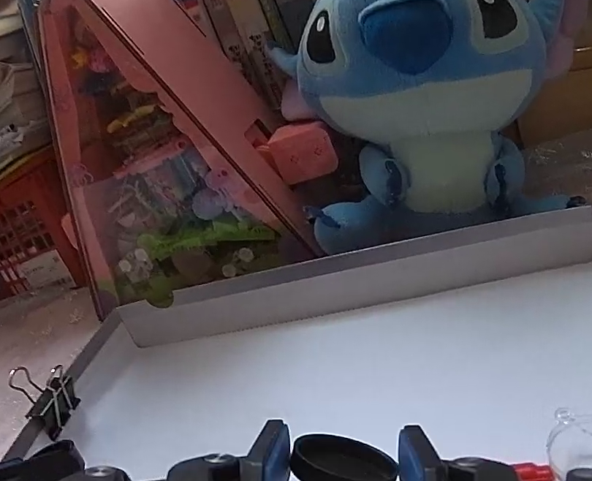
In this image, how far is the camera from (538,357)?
0.703ft

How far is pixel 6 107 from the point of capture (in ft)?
1.399

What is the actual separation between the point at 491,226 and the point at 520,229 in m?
0.015

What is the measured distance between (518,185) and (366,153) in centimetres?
9.3

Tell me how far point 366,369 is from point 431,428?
2.15 inches

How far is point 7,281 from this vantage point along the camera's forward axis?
1.733 ft

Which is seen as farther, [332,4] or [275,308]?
[275,308]

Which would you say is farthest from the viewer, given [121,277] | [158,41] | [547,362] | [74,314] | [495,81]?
[74,314]

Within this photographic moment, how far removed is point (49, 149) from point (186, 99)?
207 mm

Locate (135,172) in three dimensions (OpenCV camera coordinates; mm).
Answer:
(-109, -47, 358)

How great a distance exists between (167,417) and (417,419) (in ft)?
0.445

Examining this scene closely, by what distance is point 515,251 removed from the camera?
0.266m

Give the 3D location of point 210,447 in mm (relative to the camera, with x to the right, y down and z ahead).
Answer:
(-41, 96, 241)

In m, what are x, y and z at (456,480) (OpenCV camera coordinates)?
(0.030, 0.044, 0.091)

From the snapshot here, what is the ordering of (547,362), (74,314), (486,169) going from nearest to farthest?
(547,362), (486,169), (74,314)

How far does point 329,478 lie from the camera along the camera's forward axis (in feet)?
0.432

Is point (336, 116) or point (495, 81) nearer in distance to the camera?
point (495, 81)

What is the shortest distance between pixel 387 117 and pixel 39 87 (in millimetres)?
334

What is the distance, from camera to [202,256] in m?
0.364

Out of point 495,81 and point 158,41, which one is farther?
point 158,41

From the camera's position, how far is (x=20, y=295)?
520mm

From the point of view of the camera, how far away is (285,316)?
0.315 m

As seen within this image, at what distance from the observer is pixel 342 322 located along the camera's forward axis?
0.294 meters
